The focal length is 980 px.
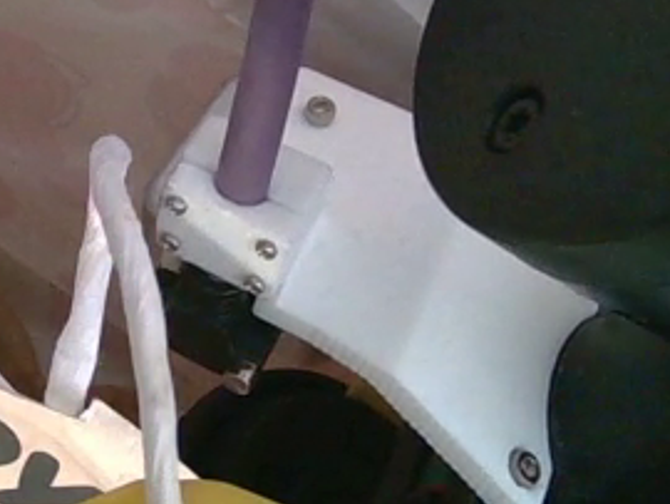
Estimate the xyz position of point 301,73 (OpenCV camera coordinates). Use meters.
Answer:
(-0.006, -0.031, 0.169)

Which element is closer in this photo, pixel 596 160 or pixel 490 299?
pixel 596 160

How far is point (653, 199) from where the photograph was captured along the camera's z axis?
7.2 cm

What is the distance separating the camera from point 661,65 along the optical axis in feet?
0.247

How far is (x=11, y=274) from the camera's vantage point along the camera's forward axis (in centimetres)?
33.7

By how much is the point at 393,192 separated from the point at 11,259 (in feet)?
0.690

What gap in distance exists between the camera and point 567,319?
0.176 m

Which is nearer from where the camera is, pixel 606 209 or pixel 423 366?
pixel 606 209

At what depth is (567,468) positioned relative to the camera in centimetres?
16.4

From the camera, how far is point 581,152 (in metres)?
0.079

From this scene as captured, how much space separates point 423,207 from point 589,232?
0.291 feet

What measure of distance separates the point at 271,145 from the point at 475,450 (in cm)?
5.6

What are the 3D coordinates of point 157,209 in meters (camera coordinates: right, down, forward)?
(-0.028, -0.007, 0.152)

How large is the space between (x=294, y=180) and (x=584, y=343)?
0.055m

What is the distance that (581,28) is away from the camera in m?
0.084

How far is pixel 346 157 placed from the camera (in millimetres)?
164

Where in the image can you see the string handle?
(152, 423)

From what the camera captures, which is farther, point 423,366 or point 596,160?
point 423,366
